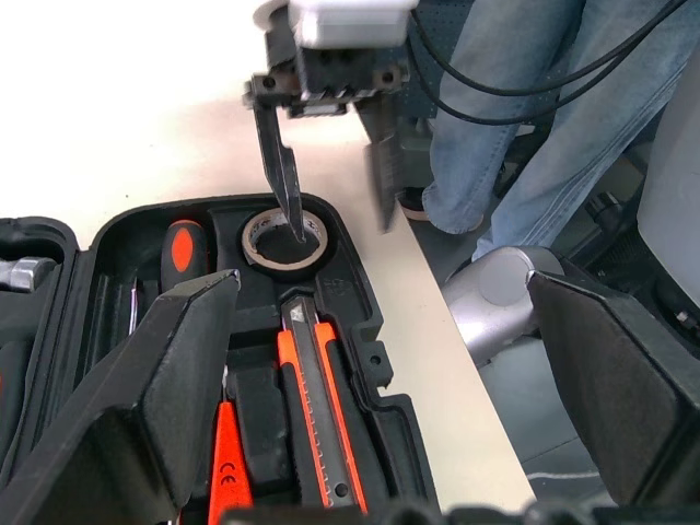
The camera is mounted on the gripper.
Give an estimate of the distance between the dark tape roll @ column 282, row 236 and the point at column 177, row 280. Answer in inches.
Around 2.5 in, point to point.
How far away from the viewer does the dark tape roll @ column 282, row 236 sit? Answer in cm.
About 25.6 cm.
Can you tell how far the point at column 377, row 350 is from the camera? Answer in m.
0.201 m.
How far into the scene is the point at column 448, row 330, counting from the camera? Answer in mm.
Maybe 235 mm.
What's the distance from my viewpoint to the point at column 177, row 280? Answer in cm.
It's roughly 22.1 cm from the lens.
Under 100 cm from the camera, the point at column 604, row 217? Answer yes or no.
yes
